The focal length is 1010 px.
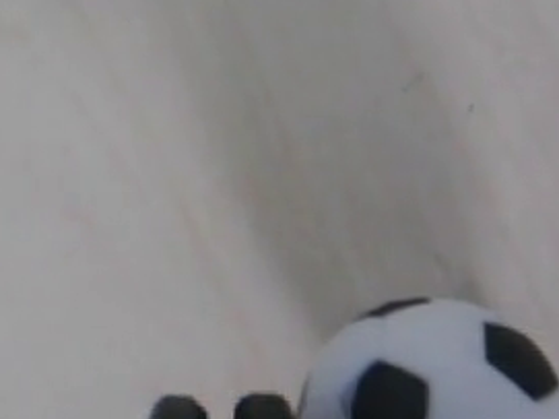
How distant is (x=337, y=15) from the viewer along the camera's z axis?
0.450ft

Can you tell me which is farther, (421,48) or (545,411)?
(421,48)

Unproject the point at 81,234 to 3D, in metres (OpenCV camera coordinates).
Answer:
(-0.029, 0.004, 0.148)

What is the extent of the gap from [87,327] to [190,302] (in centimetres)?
1.6

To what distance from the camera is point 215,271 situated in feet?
0.48

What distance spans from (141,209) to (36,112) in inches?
0.82

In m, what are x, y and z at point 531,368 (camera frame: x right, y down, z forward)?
(0.028, 0.018, 0.116)

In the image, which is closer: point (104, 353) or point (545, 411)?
point (545, 411)

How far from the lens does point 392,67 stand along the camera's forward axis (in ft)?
0.45

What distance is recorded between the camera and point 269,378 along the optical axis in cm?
14.7

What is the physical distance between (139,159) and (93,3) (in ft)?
0.07

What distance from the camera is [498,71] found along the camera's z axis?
135mm

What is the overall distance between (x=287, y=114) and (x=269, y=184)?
1.0cm

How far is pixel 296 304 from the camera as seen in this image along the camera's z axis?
0.14 meters

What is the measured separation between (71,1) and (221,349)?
54mm

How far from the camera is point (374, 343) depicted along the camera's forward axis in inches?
4.64

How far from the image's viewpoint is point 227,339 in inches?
5.77

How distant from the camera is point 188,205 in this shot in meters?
0.14

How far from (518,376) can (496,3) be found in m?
0.05

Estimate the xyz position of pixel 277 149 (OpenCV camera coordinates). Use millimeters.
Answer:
(0, -8, 141)
